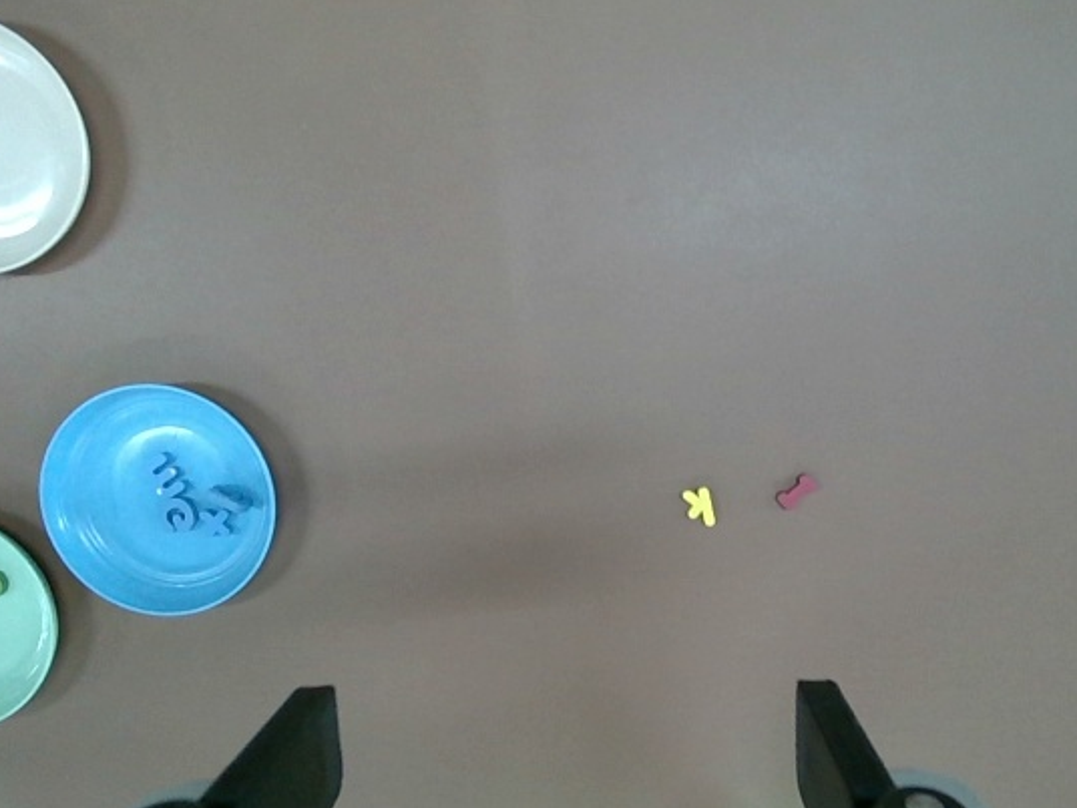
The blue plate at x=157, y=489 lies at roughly 66.0 cm from the camera.
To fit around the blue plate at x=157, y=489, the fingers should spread 19.4 cm.
